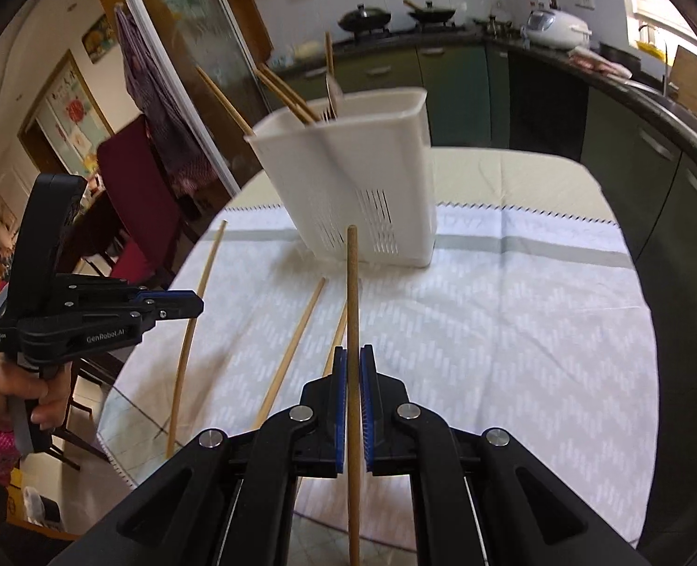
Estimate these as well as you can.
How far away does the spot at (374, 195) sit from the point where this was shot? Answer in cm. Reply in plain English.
The spot at (374, 195) lies at roughly 21 cm from the camera.
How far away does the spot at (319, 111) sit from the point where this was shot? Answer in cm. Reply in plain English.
The spot at (319, 111) lies at roughly 22 cm from the camera.
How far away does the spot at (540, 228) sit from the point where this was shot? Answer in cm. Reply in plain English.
The spot at (540, 228) lies at roughly 26 cm from the camera.
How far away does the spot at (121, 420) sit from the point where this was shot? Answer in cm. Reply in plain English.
The spot at (121, 420) lies at roughly 25 cm from the camera.
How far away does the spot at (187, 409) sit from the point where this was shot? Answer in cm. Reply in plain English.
The spot at (187, 409) lies at roughly 24 cm from the camera.
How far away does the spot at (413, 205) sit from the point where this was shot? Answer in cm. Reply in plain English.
The spot at (413, 205) lies at roughly 21 cm from the camera.
